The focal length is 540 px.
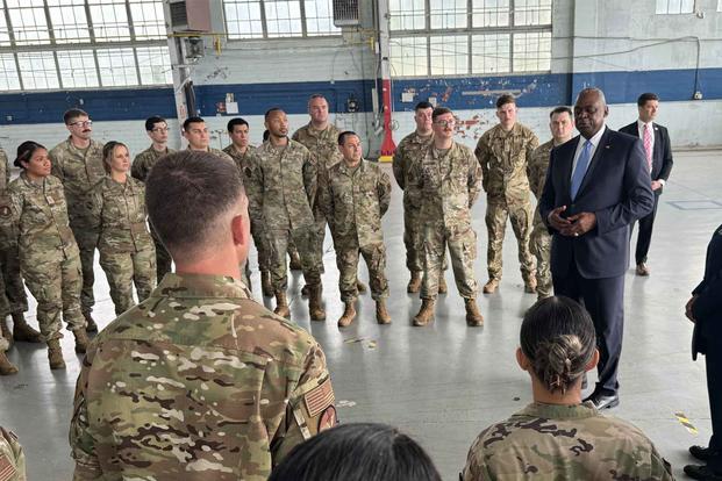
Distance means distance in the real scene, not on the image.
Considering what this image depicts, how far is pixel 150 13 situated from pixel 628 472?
13.3m

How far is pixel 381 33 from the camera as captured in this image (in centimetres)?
1142

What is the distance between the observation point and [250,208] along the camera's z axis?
4.59 metres

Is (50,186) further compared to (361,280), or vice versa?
(361,280)

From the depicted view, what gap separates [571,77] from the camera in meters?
11.5

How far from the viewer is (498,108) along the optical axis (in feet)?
14.9

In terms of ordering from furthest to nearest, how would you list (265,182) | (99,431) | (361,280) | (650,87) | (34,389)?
(650,87) → (361,280) → (265,182) → (34,389) → (99,431)

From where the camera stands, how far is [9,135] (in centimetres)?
1268

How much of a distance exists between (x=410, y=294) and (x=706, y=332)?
2.72 m

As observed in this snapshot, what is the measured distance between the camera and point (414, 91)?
11.9 m

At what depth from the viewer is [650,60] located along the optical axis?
11484 mm

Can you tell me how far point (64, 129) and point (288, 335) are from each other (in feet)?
44.6

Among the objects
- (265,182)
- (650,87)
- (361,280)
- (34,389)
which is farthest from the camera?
(650,87)

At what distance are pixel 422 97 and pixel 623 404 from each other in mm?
9833

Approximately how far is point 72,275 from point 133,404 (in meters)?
3.13

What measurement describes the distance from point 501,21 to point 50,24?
10095mm

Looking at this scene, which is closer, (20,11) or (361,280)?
(361,280)

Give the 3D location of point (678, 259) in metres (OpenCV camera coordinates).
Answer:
(3.03, 0.18, 5.13)

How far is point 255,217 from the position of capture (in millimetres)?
4605

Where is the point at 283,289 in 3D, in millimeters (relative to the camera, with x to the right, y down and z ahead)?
(-646, 409, 4449)

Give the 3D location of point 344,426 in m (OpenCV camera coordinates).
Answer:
(-0.02, 0.20, 0.58)

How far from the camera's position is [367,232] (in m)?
4.11

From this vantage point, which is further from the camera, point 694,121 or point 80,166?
point 694,121
